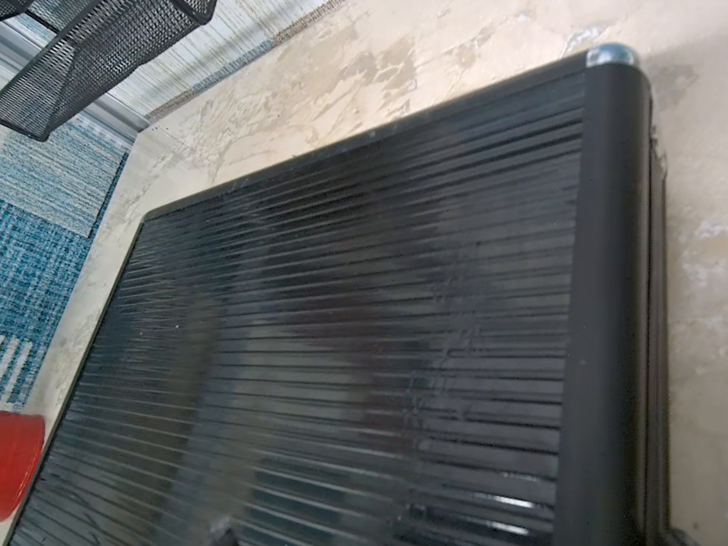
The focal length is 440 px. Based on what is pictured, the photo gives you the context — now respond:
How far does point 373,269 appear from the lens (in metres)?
0.160

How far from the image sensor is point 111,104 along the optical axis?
692 millimetres

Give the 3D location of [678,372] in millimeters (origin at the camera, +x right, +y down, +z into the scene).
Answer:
(105, 31, 128)

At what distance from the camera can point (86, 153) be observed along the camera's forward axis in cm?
69.3

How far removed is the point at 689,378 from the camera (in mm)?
125

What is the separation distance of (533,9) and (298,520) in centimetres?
26.5

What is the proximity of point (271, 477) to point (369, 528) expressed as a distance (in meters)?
0.049

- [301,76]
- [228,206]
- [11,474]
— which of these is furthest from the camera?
[11,474]

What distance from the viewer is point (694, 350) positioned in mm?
127

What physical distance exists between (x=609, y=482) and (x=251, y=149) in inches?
15.29

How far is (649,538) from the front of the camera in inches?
3.14

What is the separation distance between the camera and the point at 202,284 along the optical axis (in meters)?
0.243

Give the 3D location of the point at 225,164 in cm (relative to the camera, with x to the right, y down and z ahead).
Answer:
(-12.0, -8.9, 43.8)

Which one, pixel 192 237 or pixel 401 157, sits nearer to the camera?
pixel 401 157

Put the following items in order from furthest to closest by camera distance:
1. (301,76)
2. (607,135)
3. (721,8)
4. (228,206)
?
1. (301,76)
2. (228,206)
3. (721,8)
4. (607,135)

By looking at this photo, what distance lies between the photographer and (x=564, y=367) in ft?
0.319

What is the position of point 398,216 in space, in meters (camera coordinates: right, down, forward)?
(0.014, -0.019, 0.162)

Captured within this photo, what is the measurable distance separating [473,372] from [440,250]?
0.042 m

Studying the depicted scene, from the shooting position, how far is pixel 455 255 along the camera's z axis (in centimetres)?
13.6

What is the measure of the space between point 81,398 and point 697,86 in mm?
349

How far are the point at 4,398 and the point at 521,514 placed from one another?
0.683m

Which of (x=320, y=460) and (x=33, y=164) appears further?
(x=33, y=164)

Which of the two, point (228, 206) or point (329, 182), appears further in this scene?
point (228, 206)
